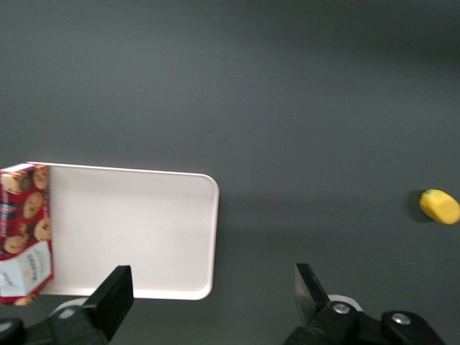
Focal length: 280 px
Operator: Robot, how far forward along the gripper's axis is the tray @ 129,230 from your fingertips?
[A] 17.1 cm [B] 76.1 cm [C] 36.1 cm [D] 8.1 cm
Robot: C
Operator: How far does the TCP still need to travel forward to reach the level of the box @ 25,230?
[A] 13.6 cm [B] 28.8 cm
Robot: B
Operator: In which lateral direction, left or right, does the box @ 25,230 sit relative to the gripper?
[A] left [B] right
Robot: A
Operator: Determine whether the tray @ 129,230 is positioned to the right of the gripper in the frame.
[A] No [B] Yes
Robot: A
